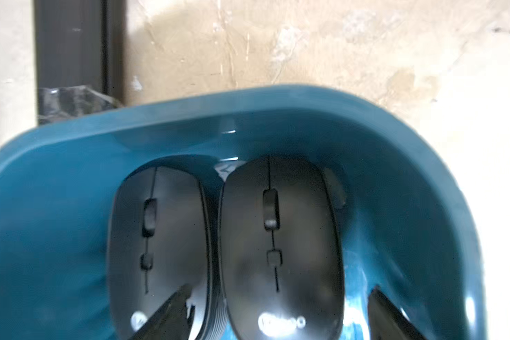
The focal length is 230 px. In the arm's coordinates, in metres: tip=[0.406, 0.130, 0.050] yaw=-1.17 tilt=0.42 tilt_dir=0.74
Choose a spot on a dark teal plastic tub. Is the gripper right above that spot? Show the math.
Dark teal plastic tub: at (43, 335)
Spot straight below the gripper: (277, 298)
Error right in the picture ≈ -0.098 m
Error up in the picture ≈ -0.015 m
Picture right, in the arm's axes = (cos(yaw), sin(yaw)) = (cos(-1.17), sin(-1.17)) = (0.390, -0.921)
Picture up, in the arm's axes = (-sin(yaw), cos(yaw)) = (0.921, 0.390)
Move = error right × picture right + error up × picture up = -0.098 × (0.390, -0.921) + (-0.015) × (0.921, 0.390) = (-0.052, 0.084) m
Target = tip + move = (0.406, 0.130) + (-0.052, 0.084) = (0.354, 0.214) m
Distance to move = √((-0.052)² + 0.084²) = 0.099 m
Lined up (within 0.02 m)? 0.099 ≥ 0.02, so no
